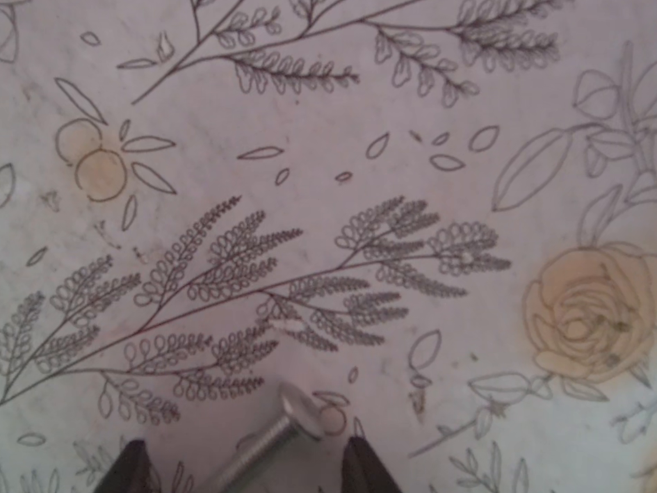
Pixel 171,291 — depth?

Around 4 in

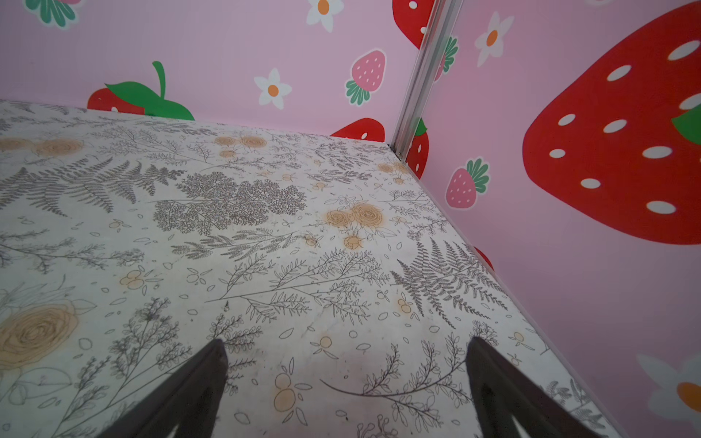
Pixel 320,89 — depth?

Around 18 in

